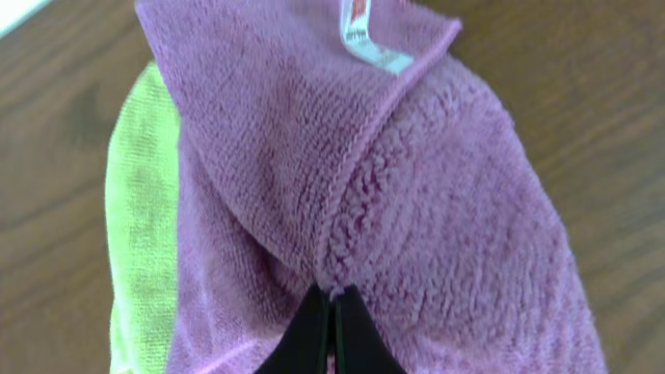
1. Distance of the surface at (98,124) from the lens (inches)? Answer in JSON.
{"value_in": 7.5}
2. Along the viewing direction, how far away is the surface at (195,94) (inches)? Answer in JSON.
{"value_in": 5.0}
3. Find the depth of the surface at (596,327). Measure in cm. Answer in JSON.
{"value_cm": 14.6}
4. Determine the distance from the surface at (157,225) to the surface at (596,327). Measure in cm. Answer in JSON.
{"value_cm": 20.1}
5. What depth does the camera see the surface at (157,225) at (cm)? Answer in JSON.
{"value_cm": 15.4}
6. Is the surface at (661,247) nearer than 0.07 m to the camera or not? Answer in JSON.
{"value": false}
